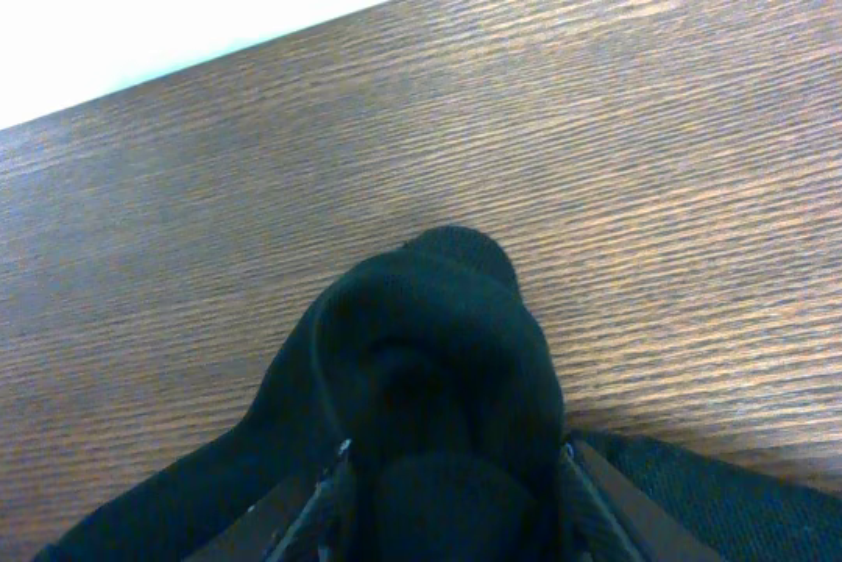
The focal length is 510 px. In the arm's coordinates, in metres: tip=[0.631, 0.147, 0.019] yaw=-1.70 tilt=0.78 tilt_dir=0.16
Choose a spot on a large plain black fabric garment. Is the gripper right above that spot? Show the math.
Large plain black fabric garment: at (412, 373)
Where the gripper would land: (469, 463)
Offset right in the picture ≈ -0.012 m
Offset up in the picture ≈ 0.019 m
Picture right, in the arm's axes = (cos(yaw), sin(yaw)) = (cos(-1.70), sin(-1.70)) = (-0.129, -0.992)
Picture up, in the arm's axes = (-sin(yaw), cos(yaw)) = (0.992, -0.129)
Move = offset right × picture right + offset up × picture up = -0.012 × (-0.129, -0.992) + 0.019 × (0.992, -0.129) = (0.020, 0.009) m
Goal = tip + move = (0.631, 0.147) + (0.020, 0.009) = (0.651, 0.156) m
Length of the move = √(0.020² + 0.009²) = 0.022 m
Lined up (within 0.02 m)? 0.022 ≥ 0.02, so no
